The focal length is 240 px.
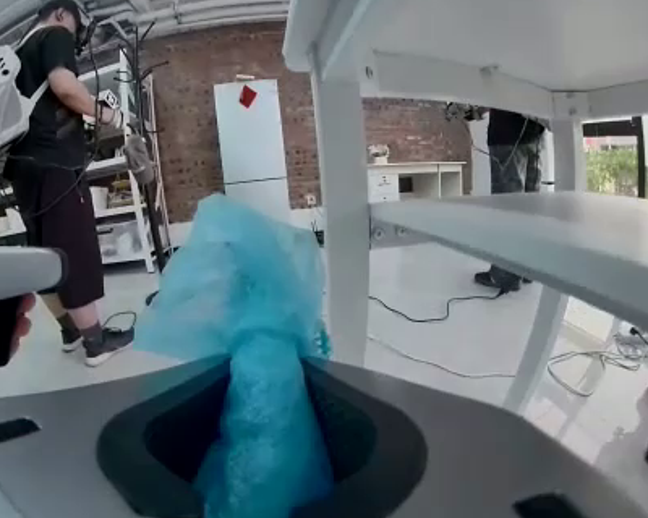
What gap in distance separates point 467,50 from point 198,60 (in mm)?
2909

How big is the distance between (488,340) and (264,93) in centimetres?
216.1

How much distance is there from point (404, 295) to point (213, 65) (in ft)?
9.243

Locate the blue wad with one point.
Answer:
(240, 321)

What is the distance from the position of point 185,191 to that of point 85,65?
2.112 metres

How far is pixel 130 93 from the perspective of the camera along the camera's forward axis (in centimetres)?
142.3

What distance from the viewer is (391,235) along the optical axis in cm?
29.9

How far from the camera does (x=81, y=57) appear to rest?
4.401 ft

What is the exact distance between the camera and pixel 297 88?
7.534 feet

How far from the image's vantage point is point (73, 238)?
1.843 feet

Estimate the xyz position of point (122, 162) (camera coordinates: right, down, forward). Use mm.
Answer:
(-1628, -791, 1480)

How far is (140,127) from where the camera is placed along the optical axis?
3.338 ft

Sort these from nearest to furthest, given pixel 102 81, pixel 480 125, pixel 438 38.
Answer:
pixel 438 38, pixel 102 81, pixel 480 125

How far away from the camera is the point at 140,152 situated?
100.5 centimetres

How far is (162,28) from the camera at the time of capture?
1.528 m

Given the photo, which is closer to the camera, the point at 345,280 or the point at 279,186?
the point at 345,280

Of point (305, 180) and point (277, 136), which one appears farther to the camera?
point (305, 180)

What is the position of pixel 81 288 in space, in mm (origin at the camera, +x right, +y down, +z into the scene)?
(-845, 128, 606)
